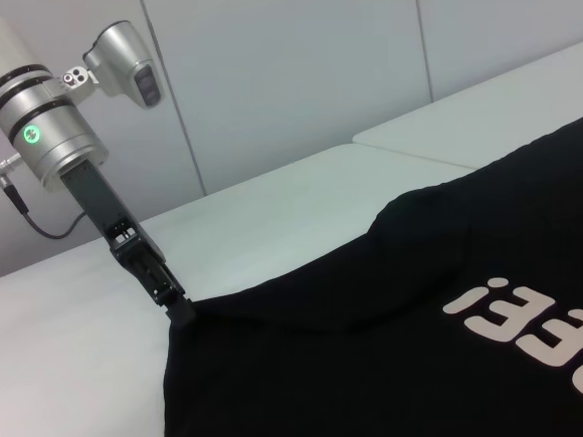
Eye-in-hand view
What's the distance to the spot at pixel column 396, row 271 from the camera position? Measure in centimeters. A rough figure will do. Write numbers in words.
Answer: Forty-nine centimetres
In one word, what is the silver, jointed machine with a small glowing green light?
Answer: Robot
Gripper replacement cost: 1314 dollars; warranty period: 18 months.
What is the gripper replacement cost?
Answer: 1314 dollars
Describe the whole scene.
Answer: A robot arm reaches down from the upper left, with its dark gripper at the edge of a piece of black clothing. The clothing is spread over a white surface and has pale printed characters on it. Plain light grey panels stand behind.
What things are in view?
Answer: A silver and black robot arm with a gripper, a black garment with pale lettering, a white table and light grey panels behind it.
Give the 3D distance separating the spot at pixel column 435, row 186 and the fabric at column 395, row 353. Measure in centimeters. A rough figure will do. Write numbers in words.
Answer: Twenty-eight centimetres
Which one is more distant from the lens: the spot at pixel column 515, row 49 or the fabric at column 395, row 353?
Answer: The spot at pixel column 515, row 49
